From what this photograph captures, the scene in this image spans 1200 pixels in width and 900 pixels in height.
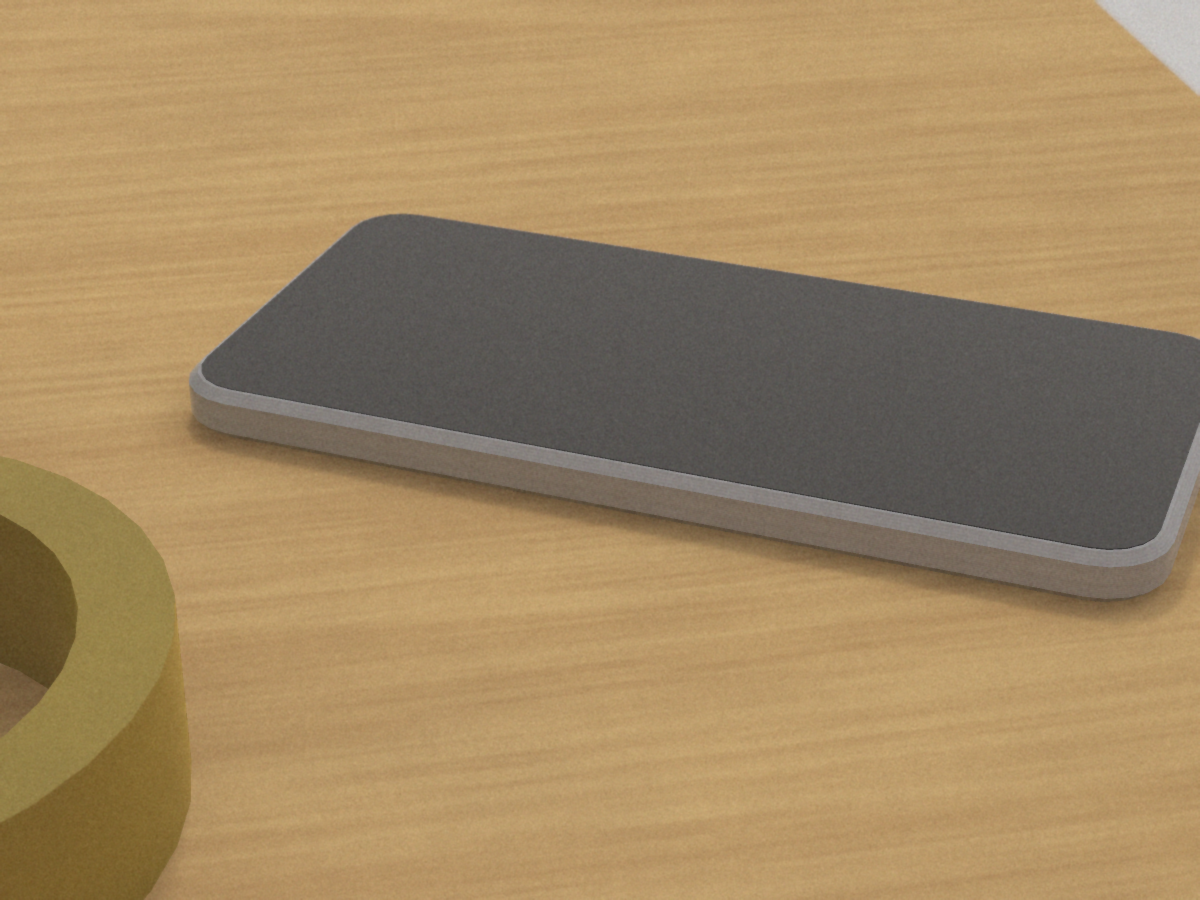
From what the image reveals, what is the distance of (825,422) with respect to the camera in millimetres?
370

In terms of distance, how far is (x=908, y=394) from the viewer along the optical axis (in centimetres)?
37.7

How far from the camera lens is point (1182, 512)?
350mm

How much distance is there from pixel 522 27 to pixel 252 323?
0.542ft

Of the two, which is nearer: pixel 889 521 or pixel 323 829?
pixel 323 829

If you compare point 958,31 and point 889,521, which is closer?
point 889,521

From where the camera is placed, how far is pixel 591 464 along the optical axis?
36.1 centimetres

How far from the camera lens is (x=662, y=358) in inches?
15.27

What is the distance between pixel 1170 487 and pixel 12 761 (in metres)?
0.168

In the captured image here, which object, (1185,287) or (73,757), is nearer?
(73,757)

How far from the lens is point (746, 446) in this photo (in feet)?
1.192

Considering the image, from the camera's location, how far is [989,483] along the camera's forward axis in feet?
1.161

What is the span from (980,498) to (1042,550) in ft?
0.046

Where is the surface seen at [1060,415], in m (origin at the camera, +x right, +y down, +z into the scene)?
(0.068, -0.005, 0.371)

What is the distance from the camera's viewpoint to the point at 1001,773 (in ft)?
1.011

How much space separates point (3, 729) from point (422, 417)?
0.274ft

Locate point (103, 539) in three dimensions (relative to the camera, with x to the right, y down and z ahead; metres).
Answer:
(-0.061, 0.011, 0.311)
